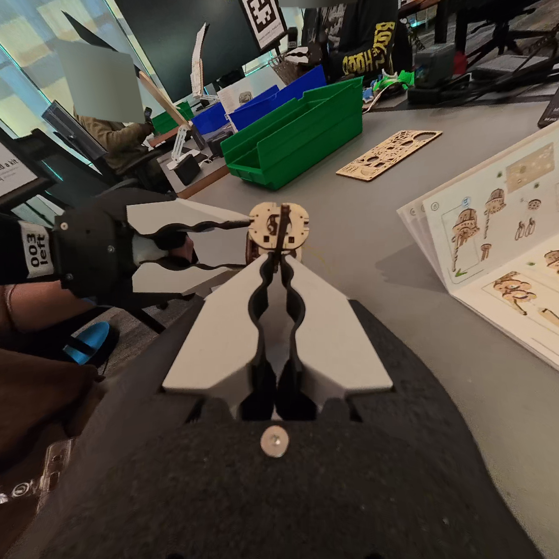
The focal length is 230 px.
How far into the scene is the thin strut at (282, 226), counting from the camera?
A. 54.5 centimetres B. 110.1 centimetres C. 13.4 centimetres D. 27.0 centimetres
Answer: C.
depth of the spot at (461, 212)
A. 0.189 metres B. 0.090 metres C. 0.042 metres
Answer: A.
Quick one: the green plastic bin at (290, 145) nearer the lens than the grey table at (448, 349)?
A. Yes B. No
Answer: B.
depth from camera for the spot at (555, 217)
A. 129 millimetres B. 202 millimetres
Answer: B.
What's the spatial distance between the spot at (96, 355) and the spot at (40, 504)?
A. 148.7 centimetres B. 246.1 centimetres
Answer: A.
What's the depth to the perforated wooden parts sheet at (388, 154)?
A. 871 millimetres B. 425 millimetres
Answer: B.
